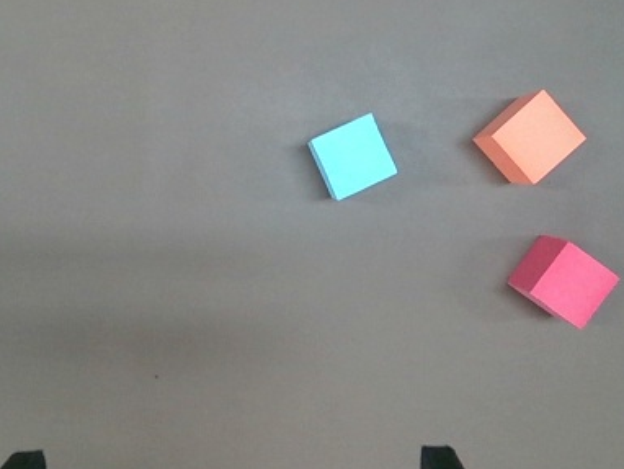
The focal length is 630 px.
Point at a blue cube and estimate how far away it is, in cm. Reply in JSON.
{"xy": [350, 154], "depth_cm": 56.6}
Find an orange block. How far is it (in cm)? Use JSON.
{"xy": [531, 136], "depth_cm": 56.5}
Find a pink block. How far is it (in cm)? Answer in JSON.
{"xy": [561, 276], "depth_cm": 57.7}
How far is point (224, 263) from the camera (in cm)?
63.3
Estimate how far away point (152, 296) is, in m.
0.635
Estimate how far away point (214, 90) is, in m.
0.617
